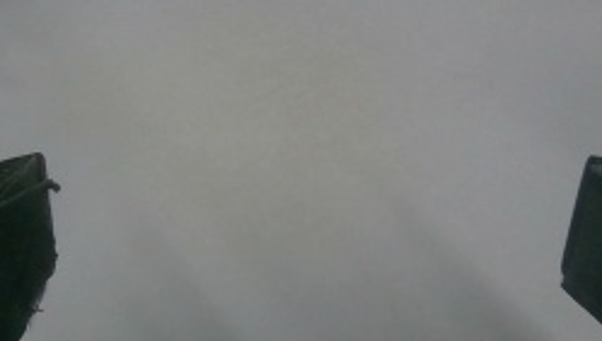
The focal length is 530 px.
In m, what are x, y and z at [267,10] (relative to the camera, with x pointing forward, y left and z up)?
(0.289, 0.019, 0.089)

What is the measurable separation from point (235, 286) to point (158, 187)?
0.054 meters

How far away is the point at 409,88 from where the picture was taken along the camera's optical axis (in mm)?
252

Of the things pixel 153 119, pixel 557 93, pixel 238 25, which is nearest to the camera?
pixel 153 119

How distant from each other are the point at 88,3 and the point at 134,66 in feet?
0.219

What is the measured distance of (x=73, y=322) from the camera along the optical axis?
6.62 inches

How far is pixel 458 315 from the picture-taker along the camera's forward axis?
18.0cm

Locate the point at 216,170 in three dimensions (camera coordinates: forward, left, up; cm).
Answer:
(21.3, 3.5, 0.0)

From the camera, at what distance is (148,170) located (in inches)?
8.30

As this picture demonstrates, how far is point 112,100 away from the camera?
0.236 m

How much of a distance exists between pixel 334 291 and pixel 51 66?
0.582 ft

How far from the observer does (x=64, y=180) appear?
0.205 metres

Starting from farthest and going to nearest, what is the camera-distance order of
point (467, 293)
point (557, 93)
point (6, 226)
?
1. point (557, 93)
2. point (467, 293)
3. point (6, 226)

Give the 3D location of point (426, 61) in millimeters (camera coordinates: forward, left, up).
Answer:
(266, -62, 55)

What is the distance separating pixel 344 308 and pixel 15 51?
208 mm

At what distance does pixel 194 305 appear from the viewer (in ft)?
0.575

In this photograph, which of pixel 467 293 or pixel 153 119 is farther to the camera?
pixel 153 119

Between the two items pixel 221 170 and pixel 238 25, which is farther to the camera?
pixel 238 25

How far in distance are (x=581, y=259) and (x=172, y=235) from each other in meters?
0.139

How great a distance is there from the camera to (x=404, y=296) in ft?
0.600

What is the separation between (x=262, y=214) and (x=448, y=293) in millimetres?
71

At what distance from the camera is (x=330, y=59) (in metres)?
0.264

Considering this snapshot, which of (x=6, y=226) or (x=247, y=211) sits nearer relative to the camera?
(x=6, y=226)
